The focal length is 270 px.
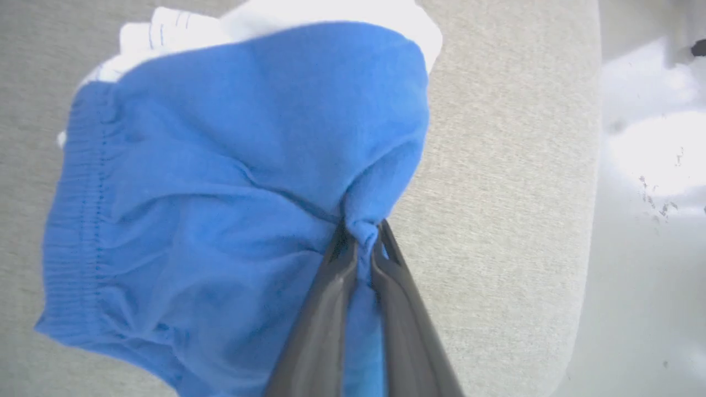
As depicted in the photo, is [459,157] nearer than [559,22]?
Yes

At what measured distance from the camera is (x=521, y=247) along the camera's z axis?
0.640 ft

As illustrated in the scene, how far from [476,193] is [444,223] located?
0.030 m

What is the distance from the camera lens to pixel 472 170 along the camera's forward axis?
0.598 ft

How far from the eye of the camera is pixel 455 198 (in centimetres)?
18.0

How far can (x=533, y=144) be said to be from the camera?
0.197 meters

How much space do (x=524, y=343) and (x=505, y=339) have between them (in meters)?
0.018

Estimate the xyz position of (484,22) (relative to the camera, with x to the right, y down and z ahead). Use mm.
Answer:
(93, -123, 191)

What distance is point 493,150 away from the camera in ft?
0.609

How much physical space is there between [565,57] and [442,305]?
0.715ft

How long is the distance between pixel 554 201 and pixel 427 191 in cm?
10.6

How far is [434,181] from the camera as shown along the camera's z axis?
176 millimetres

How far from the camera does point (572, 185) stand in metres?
0.206

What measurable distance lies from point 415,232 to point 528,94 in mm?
135

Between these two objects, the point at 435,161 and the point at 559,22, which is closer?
the point at 435,161

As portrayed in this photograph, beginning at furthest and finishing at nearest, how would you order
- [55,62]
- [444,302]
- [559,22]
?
[559,22]
[444,302]
[55,62]

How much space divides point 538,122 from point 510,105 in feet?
0.092

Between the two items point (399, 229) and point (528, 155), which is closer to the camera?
point (399, 229)

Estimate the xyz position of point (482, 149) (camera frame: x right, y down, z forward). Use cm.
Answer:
(8.6, -3.2, 18.3)

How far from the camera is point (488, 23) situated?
0.628 ft

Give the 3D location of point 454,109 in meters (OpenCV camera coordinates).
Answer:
(0.066, -0.057, 0.178)

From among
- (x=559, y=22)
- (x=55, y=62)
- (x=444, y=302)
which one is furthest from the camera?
(x=559, y=22)

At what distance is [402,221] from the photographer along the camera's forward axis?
0.560 ft
